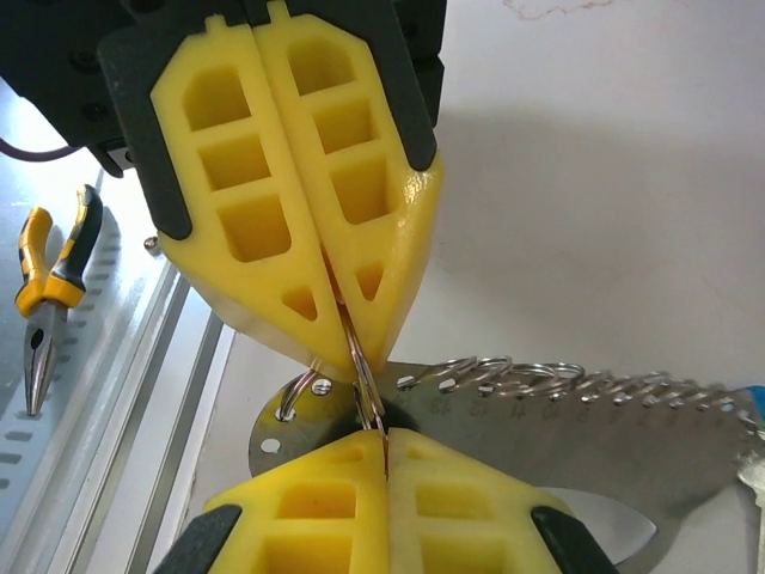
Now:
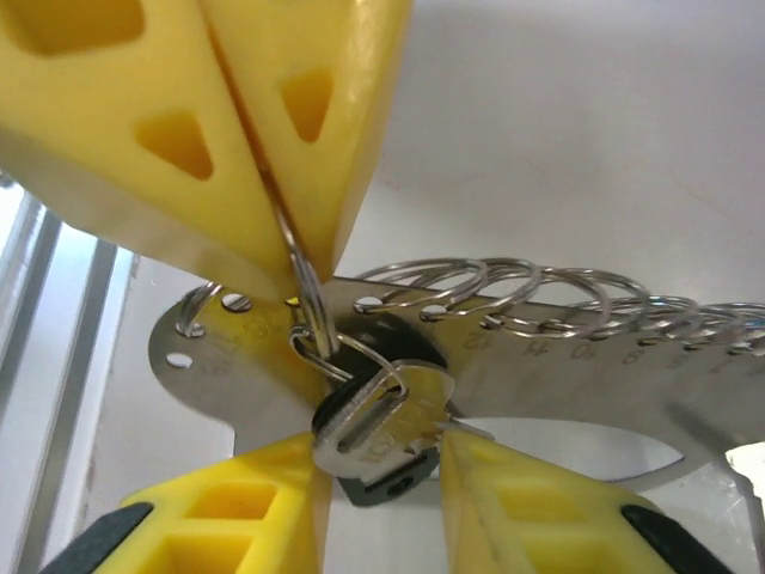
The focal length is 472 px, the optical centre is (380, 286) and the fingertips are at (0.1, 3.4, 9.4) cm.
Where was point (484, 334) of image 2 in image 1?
[482, 401]
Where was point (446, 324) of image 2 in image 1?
[456, 395]
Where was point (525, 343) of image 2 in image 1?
[510, 407]
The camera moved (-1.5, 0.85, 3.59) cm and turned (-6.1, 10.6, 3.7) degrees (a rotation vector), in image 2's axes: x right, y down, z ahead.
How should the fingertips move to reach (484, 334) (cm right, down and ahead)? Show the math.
Same point in image 1: (482, 401)
Lens distortion: small
Without the rotation = (482, 401) rotated by (6.1, -10.6, -3.7) degrees = (397, 343)
Parallax in x = 397 − 484 = -87 px
Pixels from centre = 397 − 380 = 17 px
Depth = (focal length × move right − pixels from centre × move ahead) ÷ parallax = (472 × (-1.5) − 17 × 3.59) ÷ (-87) = (-708 − 61.03) ÷ (-87) = -769.03 ÷ (-87) = 8.8 cm
Right of the camera = (x − centre x) × depth ÷ focal length = (484 − 380) × 8.8 ÷ 472 = 1.9 cm
Down from the camera = (y − centre y) × depth ÷ focal length = (334 − 286) × 8.8 ÷ 472 = 0.9 cm
Offset = (right, down, depth) − fingertips = (1.9, 0.9, 8.8) − (0.1, 3.4, 9.4) = (1.8, -2.5, -0.6) cm
If I closed now, would that point be between the fingertips? no
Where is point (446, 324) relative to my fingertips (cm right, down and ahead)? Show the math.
Same point in image 1: (456, 395)
Lens distortion: small
Without the rotation = (456, 395) rotated by (6.1, -10.6, -3.7) degrees = (372, 340)
Parallax in x = 372 − 446 = -74 px
Pixels from centre = 372 − 380 = -8 px
Depth = (focal length × move right − pixels from centre × move ahead) ÷ parallax = (472 × (-1.5) − (-8) × 3.59) ÷ (-74) = (-708 − (-28.72)) ÷ (-74) = -679.28 ÷ (-74) = 9.2 cm
Right of the camera = (x − centre x) × depth ÷ focal length = (446 − 380) × 9.2 ÷ 472 = 1.3 cm
Down from the camera = (y − centre y) × depth ÷ focal length = (324 − 286) × 9.2 ÷ 472 = 0.7 cm
Offset = (right, down, depth) − fingertips = (1.3, 0.7, 9.2) − (0.1, 3.4, 9.4) = (1.2, -2.7, -0.2) cm
If I closed now, would that point be between the fingertips? no
